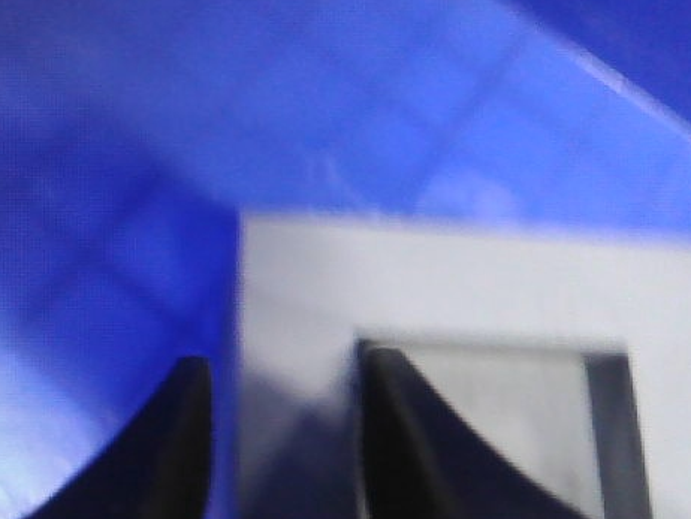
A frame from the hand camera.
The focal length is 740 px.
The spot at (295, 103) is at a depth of 24.2 cm.
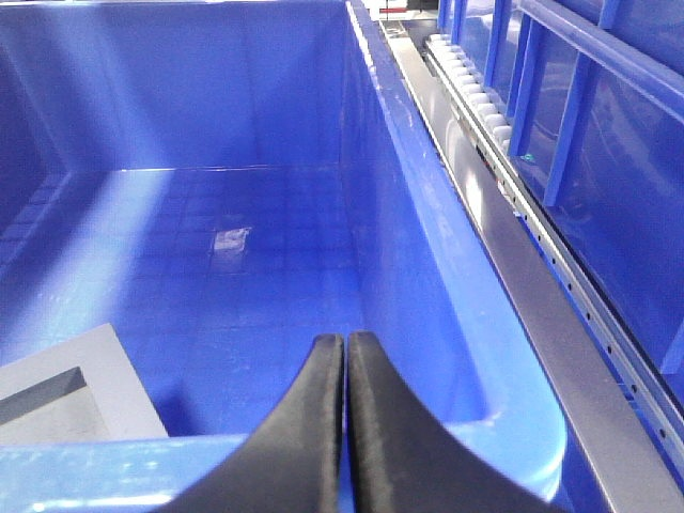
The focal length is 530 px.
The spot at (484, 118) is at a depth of 69.5 cm.
